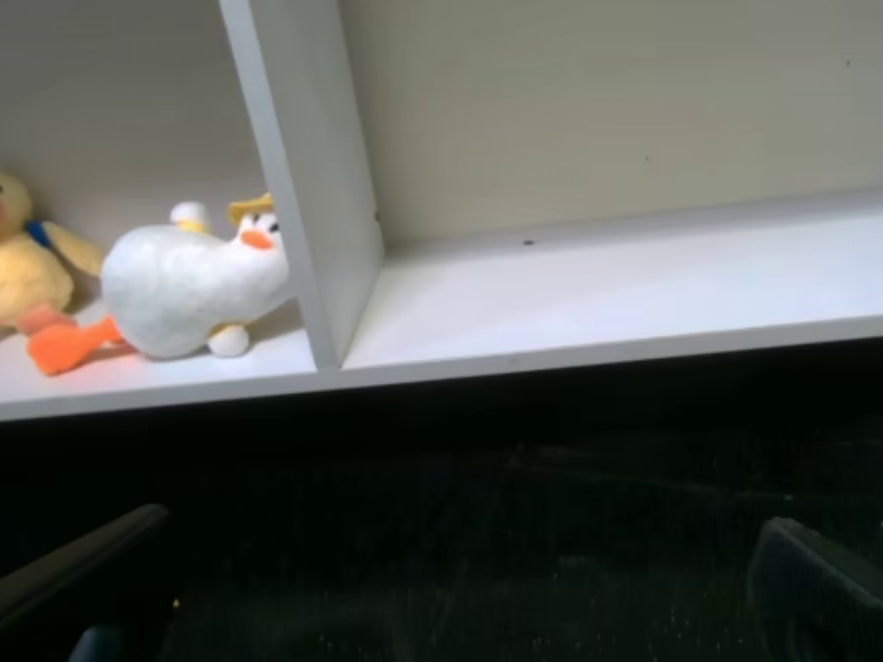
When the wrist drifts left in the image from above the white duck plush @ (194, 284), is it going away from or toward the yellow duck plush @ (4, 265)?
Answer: Toward
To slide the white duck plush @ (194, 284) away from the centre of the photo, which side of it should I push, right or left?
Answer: Right
